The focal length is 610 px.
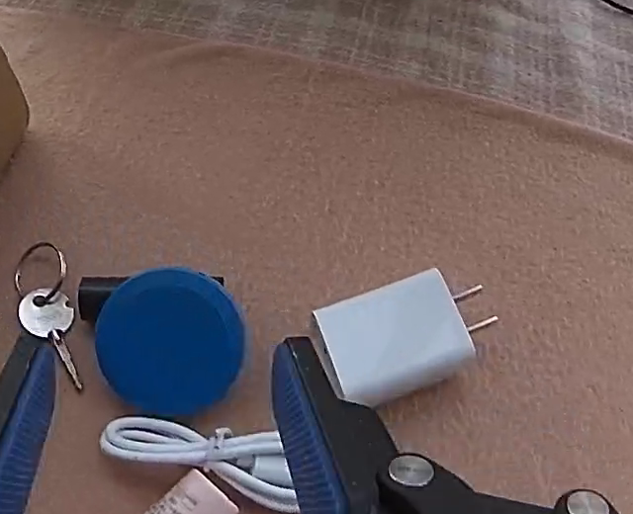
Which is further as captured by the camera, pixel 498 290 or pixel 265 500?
pixel 498 290

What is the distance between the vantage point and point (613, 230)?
0.810 ft

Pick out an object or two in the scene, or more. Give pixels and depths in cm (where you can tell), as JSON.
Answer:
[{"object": "coiled white cable", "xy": [199, 447]}, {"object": "white charger plug", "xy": [397, 335], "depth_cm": 19.7}, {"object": "ring", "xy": [44, 309]}, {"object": "blue round case", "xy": [168, 340], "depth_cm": 19.1}]

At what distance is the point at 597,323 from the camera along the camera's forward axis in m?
0.226

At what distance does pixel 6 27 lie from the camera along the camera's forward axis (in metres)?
0.287

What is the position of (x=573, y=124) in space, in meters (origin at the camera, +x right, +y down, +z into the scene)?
(0.126, -0.059, 0.271)

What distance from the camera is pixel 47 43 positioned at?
0.282 meters

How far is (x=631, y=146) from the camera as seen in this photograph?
26.7cm

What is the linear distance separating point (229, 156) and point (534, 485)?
178 millimetres

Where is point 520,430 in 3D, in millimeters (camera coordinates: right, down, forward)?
(76, 62, 206)

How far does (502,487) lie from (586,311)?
7.7 cm

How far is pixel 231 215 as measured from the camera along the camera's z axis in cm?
24.0

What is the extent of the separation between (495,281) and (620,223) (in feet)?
0.237

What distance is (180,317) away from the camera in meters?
0.191

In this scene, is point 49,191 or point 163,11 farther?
point 163,11

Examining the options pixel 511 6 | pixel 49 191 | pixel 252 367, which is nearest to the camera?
pixel 252 367

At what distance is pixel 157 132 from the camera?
25.7cm

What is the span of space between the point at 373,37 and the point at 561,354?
0.177 m
